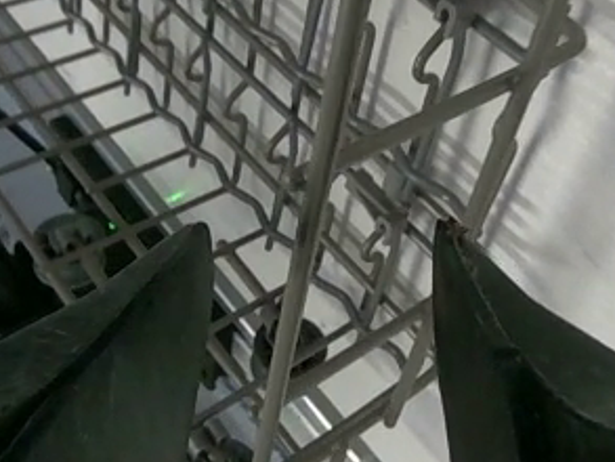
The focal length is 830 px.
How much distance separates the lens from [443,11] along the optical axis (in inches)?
8.70

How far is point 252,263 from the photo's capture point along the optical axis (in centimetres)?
40.3

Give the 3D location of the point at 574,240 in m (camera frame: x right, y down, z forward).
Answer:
(0.074, 0.002, 0.227)

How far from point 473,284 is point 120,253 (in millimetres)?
381

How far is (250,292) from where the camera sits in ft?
1.362

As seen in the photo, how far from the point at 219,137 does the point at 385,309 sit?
0.379ft

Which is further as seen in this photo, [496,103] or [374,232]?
[374,232]

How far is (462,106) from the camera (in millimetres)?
165

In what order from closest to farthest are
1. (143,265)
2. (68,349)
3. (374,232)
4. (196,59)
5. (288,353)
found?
(68,349) → (143,265) → (288,353) → (374,232) → (196,59)

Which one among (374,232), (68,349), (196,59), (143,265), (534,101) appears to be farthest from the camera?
(196,59)

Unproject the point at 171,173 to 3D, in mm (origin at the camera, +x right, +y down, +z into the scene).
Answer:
(-72, -31, 438)

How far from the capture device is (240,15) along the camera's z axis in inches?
12.09

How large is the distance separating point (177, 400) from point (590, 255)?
0.141 m

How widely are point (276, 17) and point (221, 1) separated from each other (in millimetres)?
29

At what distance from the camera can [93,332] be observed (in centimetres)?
9.6

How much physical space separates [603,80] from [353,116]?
101mm

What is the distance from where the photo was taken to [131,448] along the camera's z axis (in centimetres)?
9.9

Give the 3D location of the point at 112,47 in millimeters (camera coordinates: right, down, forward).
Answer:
(-102, -97, 429)

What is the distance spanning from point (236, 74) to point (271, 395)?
0.182 meters

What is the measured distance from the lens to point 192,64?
1.168 ft

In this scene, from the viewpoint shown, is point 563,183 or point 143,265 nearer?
point 143,265

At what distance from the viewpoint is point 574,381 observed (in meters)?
0.080

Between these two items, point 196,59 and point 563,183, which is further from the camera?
point 196,59
